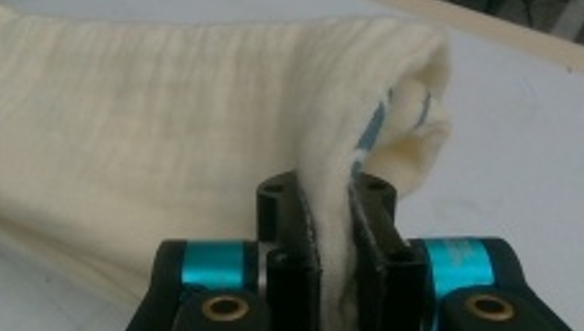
does the camera sit more than 8 cm from the spot at (101, 193)
Format: JSON Answer: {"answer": true}
Please compare the spot at (482, 211) and the spot at (257, 1) and say which is nearer to the camera. Format: JSON Answer: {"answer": "spot at (482, 211)"}
The spot at (518, 98) vs the spot at (487, 11), which is nearer the lens? Format: JSON Answer: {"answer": "spot at (518, 98)"}
How far is the spot at (544, 16) from me, looking through this camera (cm)? Format: JSON Answer: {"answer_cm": 183.3}
What distance is the spot at (569, 124) from the camera at (cm)? Format: JSON Answer: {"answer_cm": 31.6}
Quick check: how far is the spot at (518, 98) from the spot at (487, 11) (cm)? Format: JSON Answer: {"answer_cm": 152.4}
